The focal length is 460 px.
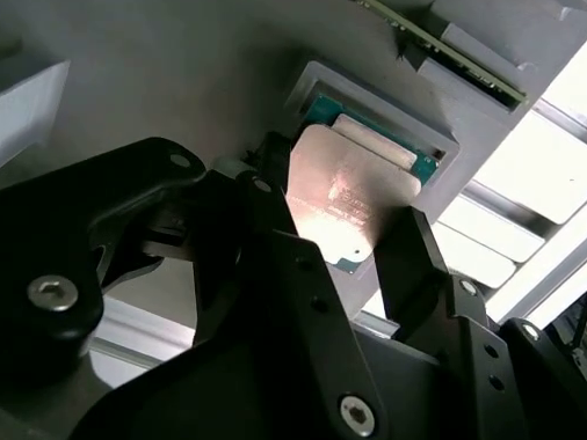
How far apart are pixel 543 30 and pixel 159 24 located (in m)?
0.119

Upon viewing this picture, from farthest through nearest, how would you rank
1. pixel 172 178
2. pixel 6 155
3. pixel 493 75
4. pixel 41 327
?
1. pixel 6 155
2. pixel 493 75
3. pixel 172 178
4. pixel 41 327

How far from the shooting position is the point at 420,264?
0.422 feet

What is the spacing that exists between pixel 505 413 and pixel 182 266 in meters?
0.146

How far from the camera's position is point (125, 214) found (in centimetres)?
9.3

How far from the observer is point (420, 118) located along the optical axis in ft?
0.511

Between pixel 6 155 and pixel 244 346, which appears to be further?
pixel 6 155

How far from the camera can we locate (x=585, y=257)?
196mm

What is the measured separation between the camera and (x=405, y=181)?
14.6 centimetres

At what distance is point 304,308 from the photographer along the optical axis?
77mm

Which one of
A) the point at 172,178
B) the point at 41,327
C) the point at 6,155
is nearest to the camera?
the point at 41,327

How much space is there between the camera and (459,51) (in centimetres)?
12.3

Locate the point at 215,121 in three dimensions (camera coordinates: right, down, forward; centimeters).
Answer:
(-2.7, -3.4, 16.0)

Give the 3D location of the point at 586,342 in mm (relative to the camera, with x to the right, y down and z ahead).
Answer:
(669, 280, 1020)

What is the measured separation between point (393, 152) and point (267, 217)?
0.061 metres

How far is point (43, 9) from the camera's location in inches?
5.64

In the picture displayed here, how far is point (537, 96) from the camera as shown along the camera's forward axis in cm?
15.1

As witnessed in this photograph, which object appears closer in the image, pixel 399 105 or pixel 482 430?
pixel 482 430

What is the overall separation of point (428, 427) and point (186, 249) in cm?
6.9

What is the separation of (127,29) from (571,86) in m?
0.150

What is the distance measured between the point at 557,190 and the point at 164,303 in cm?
17.2

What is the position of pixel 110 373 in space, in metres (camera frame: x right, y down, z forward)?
(-0.096, 0.081, 0.242)

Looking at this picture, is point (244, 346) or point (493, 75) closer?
point (244, 346)
